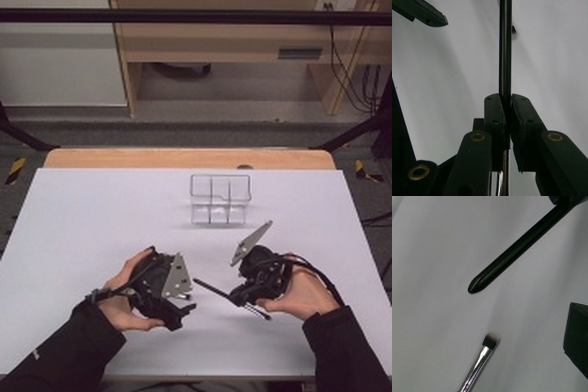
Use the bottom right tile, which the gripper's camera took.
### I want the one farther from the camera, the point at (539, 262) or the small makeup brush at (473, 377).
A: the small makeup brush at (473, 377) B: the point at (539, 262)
B

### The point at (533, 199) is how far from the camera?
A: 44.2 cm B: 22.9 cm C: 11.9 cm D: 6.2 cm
B

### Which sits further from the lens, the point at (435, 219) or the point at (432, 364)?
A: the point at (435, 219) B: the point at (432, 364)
A

